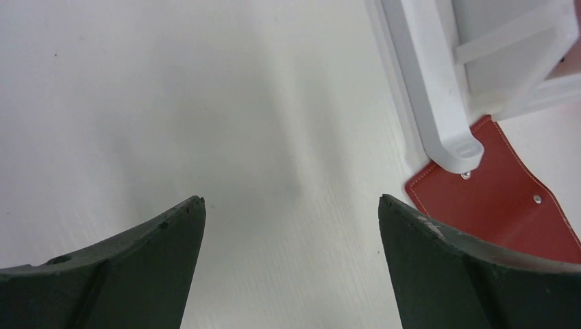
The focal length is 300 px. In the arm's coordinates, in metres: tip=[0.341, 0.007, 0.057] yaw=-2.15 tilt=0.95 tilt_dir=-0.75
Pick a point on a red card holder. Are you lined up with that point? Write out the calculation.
Red card holder: at (497, 203)
Going straight down, the gripper lands at: (275, 196)
Offset right in the image ≈ 0.184 m
Offset up in the image ≈ -0.009 m
Image right, in the arm's axes = (cos(yaw), sin(yaw)) = (cos(-2.15), sin(-2.15)) = (-0.547, -0.837)
Image up, in the arm's axes = (-sin(yaw), cos(yaw)) = (0.837, -0.547)
Move = offset right × image right + offset up × image up = 0.184 × (-0.547, -0.837) + (-0.009) × (0.837, -0.547) = (-0.108, -0.149) m
New position = tip + move = (0.341, 0.007) + (-0.108, -0.149) = (0.233, -0.142) m
Length of the move = √((-0.108)² + (-0.149)²) = 0.184 m
Lined up (within 0.02 m)? 0.184 ≥ 0.02, so no
